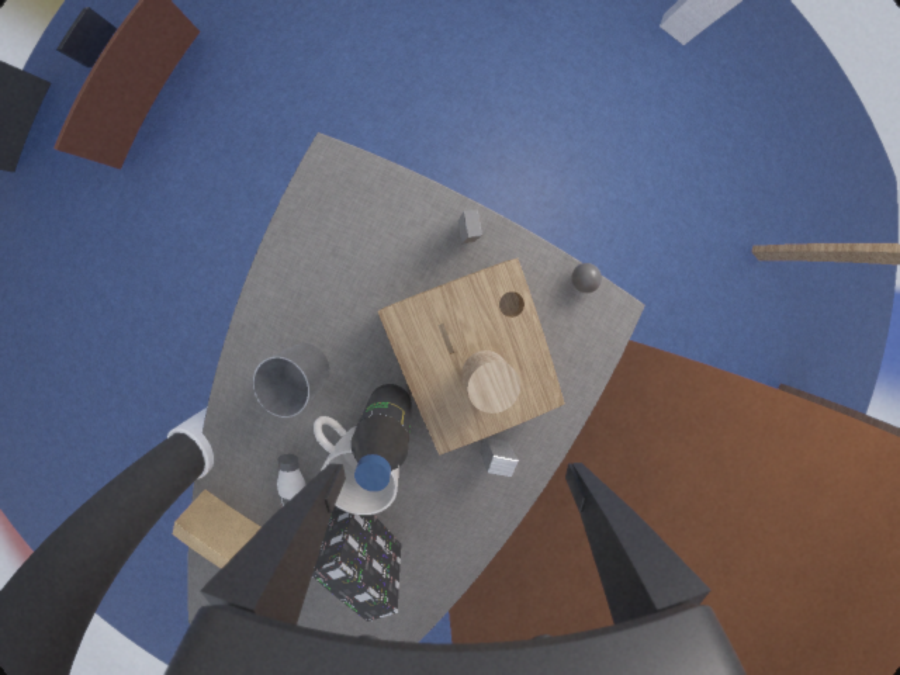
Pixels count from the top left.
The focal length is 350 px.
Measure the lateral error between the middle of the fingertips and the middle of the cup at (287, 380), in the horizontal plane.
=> 0.173m
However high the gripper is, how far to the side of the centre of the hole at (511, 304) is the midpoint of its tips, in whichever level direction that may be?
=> 0.100m
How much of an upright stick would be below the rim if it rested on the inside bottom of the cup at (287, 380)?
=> 0.086m
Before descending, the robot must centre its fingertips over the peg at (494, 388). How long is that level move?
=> 0.059m
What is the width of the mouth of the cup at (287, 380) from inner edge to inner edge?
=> 0.066m
